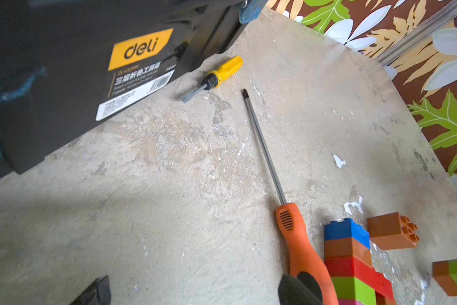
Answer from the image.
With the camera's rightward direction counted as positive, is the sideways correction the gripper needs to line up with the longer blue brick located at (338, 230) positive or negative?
positive
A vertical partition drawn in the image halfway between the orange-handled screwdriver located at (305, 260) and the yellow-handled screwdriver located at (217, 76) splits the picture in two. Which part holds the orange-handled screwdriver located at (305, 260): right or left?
right
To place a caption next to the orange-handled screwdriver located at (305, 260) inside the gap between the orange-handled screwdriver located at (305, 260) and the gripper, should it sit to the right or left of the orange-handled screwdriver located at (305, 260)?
left
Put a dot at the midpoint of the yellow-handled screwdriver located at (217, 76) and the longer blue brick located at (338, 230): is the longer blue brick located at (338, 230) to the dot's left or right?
right
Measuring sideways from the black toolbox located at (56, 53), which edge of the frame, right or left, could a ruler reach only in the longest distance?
right
